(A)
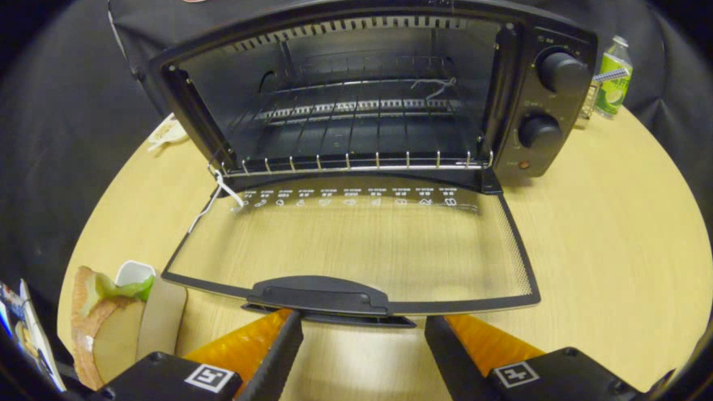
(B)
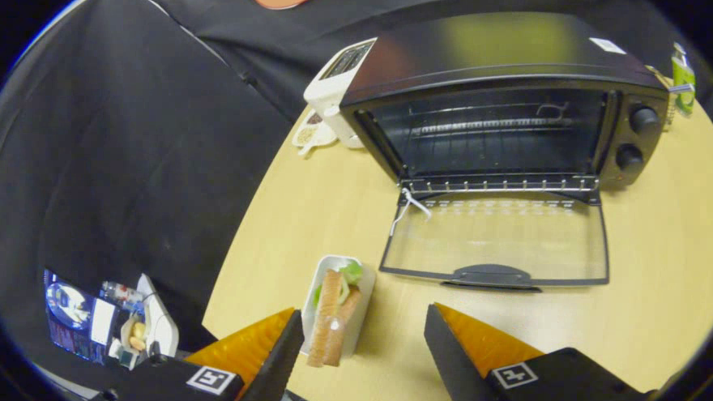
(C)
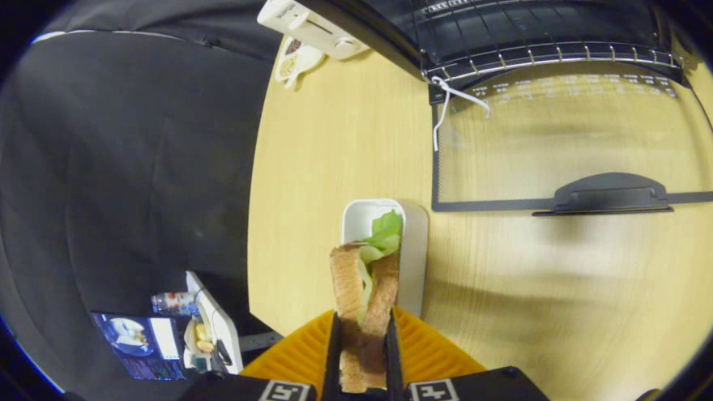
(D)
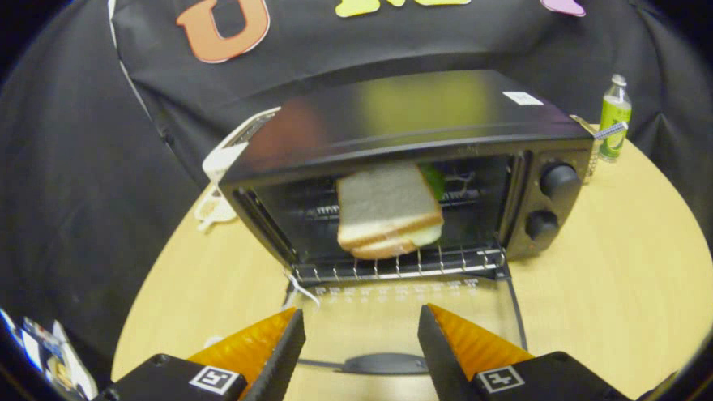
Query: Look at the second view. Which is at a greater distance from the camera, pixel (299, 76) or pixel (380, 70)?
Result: Pixel (299, 76)
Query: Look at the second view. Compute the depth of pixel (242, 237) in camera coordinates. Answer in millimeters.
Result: 551 mm
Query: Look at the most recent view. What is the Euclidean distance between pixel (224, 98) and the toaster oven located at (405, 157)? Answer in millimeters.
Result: 750 mm
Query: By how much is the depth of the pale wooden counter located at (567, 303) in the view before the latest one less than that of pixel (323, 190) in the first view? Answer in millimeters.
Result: 127 mm
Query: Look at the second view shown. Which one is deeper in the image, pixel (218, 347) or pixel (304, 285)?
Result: Pixel (304, 285)
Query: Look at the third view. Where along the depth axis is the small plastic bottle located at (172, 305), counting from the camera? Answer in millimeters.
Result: 778 mm
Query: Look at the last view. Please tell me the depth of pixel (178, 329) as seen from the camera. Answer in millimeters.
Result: 292 mm
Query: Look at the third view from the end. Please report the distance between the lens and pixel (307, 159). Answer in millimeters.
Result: 593 mm
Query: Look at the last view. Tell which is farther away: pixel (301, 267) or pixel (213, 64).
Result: Pixel (213, 64)
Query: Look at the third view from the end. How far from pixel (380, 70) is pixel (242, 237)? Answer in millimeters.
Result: 489 mm
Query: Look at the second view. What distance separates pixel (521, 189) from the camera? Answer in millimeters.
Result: 274 mm
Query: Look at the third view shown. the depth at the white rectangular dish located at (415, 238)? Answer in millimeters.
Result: 228 mm
